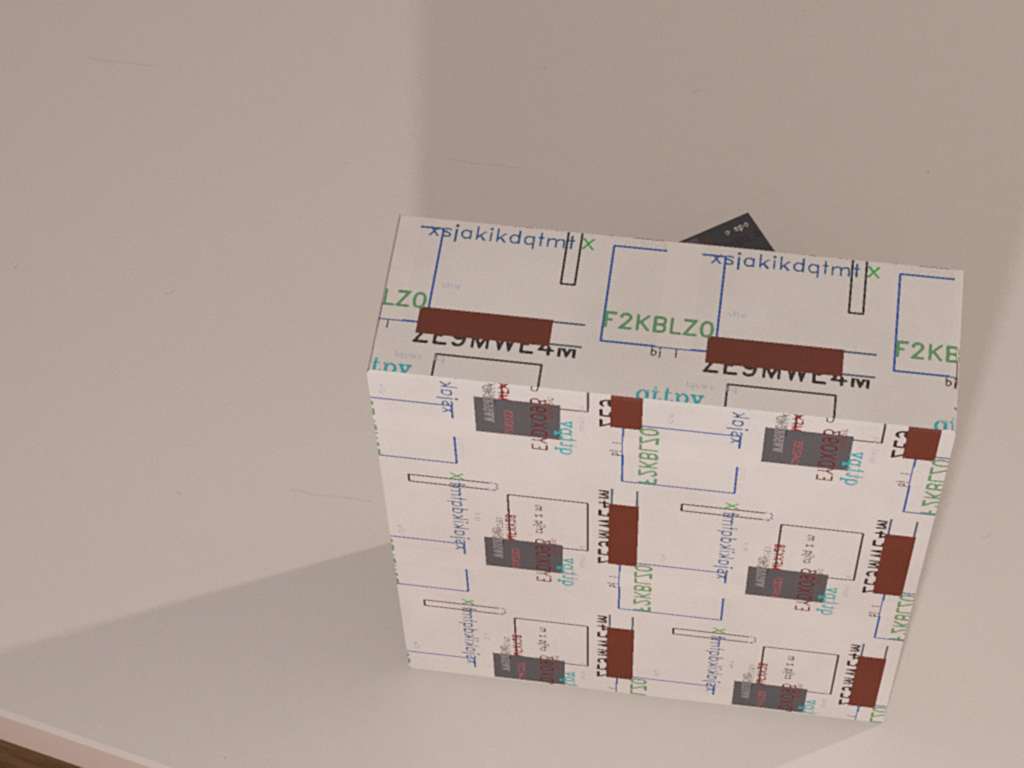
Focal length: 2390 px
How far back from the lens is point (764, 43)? 106.5cm
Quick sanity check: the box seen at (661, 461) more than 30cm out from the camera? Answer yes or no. Yes
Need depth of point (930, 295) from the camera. 73.8cm
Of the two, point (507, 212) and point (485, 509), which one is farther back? Point (507, 212)
